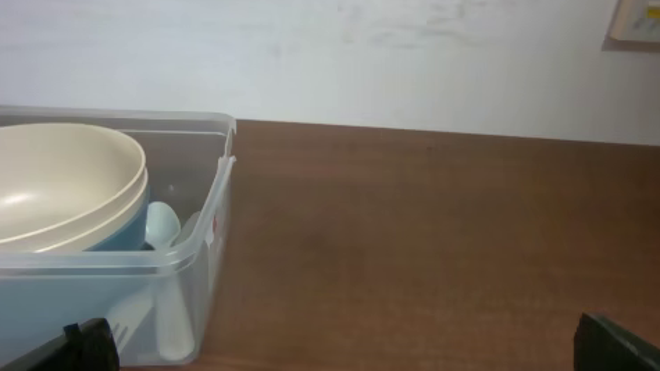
From this vantage point, how far off is the spot at pixel <95, 164>?

360 mm.

From this vantage point, how far off is the spot at pixel <614, 331>?

82 mm.

From this vantage point, how far off is the spot at pixel <316, 209>?

439 mm.

From this vantage point, how far off is the spot at pixel <424, 210>?

446 mm.

From this vantage point, how far off is the spot at pixel <567, 250>?

403 mm.

